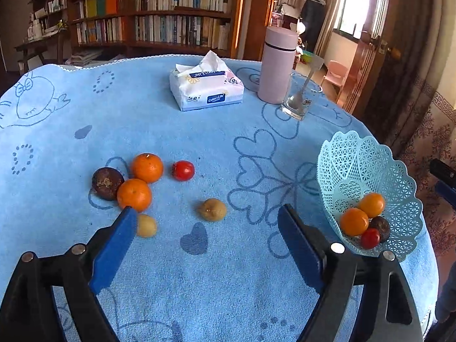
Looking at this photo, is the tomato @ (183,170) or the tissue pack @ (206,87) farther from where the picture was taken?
The tissue pack.

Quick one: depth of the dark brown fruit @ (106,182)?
21.4 cm.

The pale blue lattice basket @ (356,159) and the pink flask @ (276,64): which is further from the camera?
The pink flask.

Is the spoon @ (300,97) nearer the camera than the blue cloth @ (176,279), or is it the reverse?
The blue cloth.

